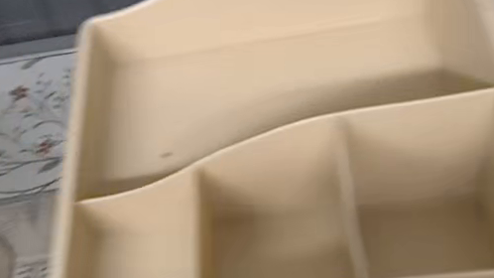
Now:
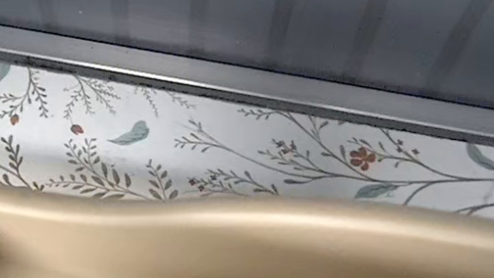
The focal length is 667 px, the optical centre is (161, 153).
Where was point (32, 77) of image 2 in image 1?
hidden
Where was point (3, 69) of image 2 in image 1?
hidden
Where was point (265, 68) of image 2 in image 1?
out of view
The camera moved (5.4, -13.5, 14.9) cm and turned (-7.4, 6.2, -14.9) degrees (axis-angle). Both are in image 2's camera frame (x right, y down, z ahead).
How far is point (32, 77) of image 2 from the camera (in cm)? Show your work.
In image 1: hidden, so can't triangulate
Estimated depth ≈ 46.8 cm
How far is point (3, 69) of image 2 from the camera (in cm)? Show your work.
In image 1: hidden, so can't triangulate
Estimated depth ≈ 47.2 cm
